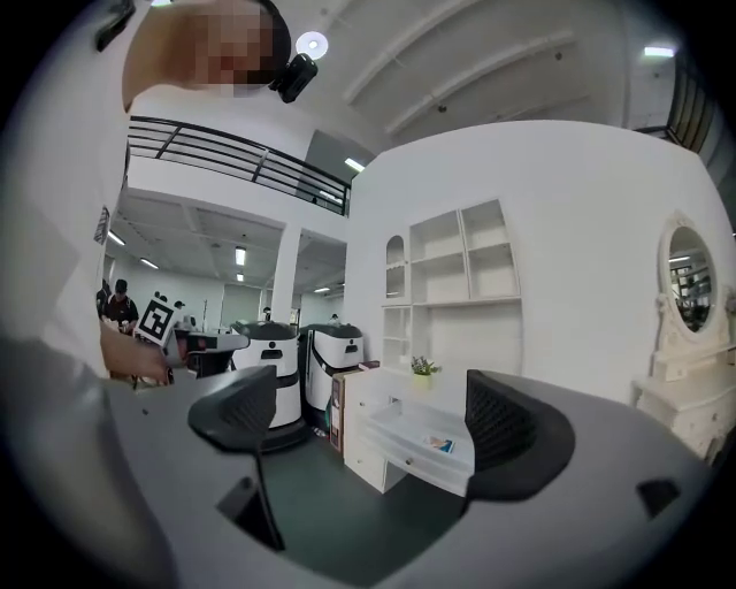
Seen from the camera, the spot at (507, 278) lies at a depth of 96 cm.
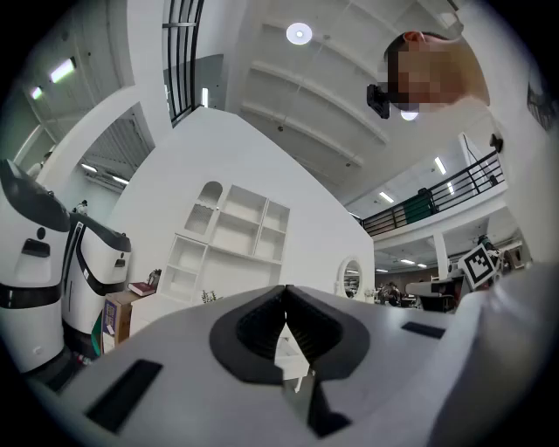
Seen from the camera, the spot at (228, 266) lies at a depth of 125 cm.
